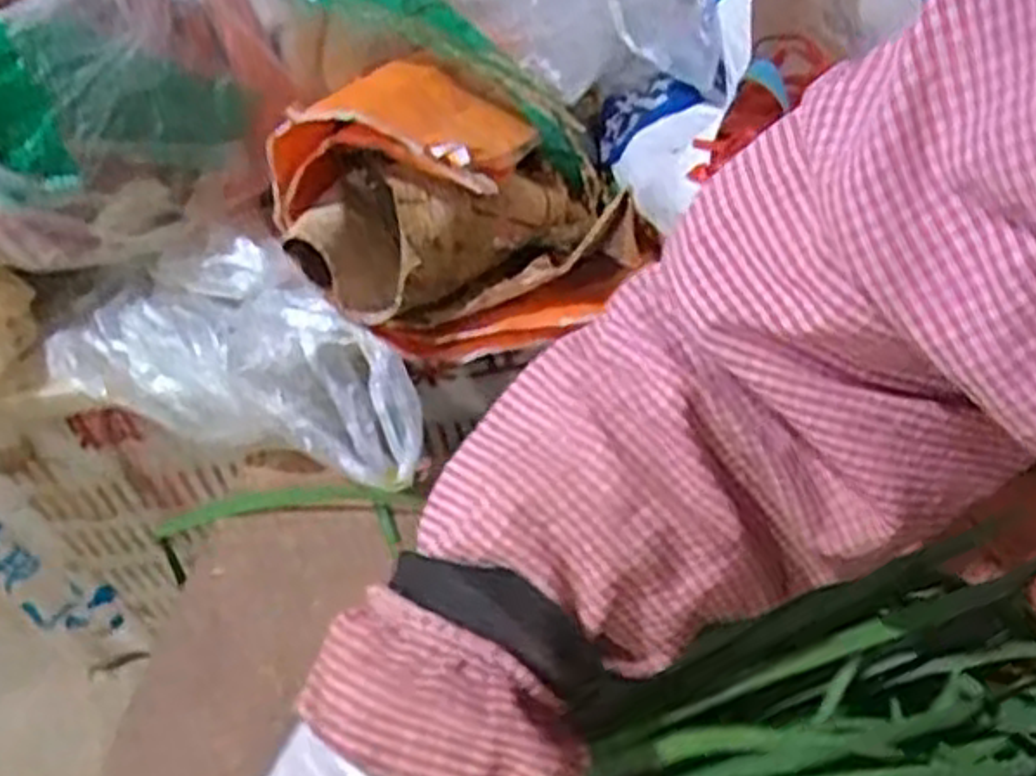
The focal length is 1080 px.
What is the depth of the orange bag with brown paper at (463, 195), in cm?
53.0
